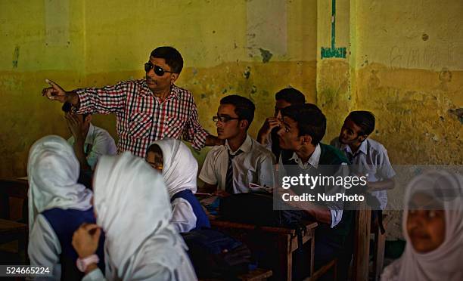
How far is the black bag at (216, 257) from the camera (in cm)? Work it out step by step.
Endpoints: (188, 254), (250, 254)
Real span ≈ 26.6 cm
Span in the image = 250 - 188 = 62 px
Focal length ≈ 600 px
Distance from the camera = focal length · real span / span in the image = 600 · 26.6 / 62 = 257.4 cm
